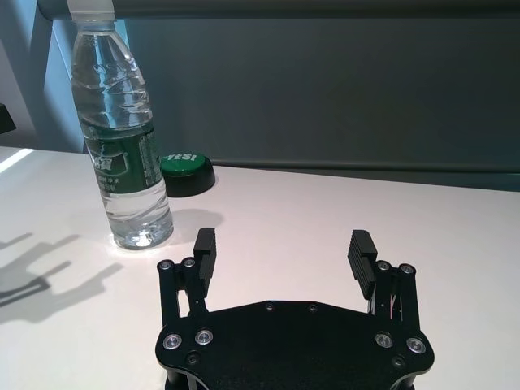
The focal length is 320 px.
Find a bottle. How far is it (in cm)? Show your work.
Position in the image: (122, 146)
Endpoints: (82, 131), (151, 112)
Size in pixels = √((151 − 82)² + (131 − 112)²) = 72 px
True size ≈ 5.7 cm
Depth = focal length × true size ÷ size in pixels = 320 × 5.7 ÷ 72 = 25.3 cm
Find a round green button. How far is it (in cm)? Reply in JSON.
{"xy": [184, 168], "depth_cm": 41.3}
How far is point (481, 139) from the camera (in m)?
0.911
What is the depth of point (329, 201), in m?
0.411
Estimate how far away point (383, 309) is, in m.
0.126
